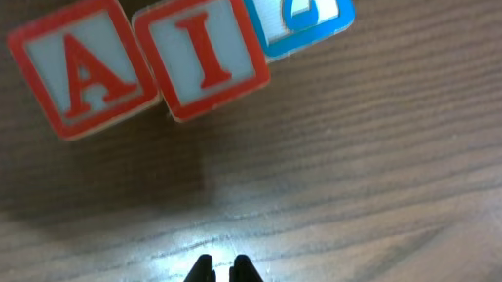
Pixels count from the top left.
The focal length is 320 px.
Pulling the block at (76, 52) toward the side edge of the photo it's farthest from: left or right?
right
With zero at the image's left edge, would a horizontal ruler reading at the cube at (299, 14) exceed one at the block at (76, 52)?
yes
